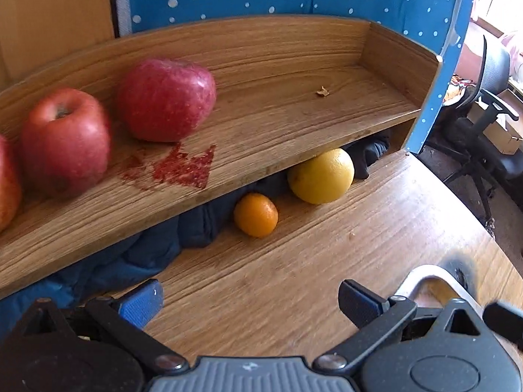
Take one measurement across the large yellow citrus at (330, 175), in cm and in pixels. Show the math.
Real size ~ 5.8 cm
Endpoints: (293, 192), (353, 166)
Apparent size = sqrt((353 - 293)**2 + (192 - 166)**2) = 65 px
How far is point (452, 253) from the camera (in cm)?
23.0
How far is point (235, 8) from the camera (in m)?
0.19
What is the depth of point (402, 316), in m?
0.08
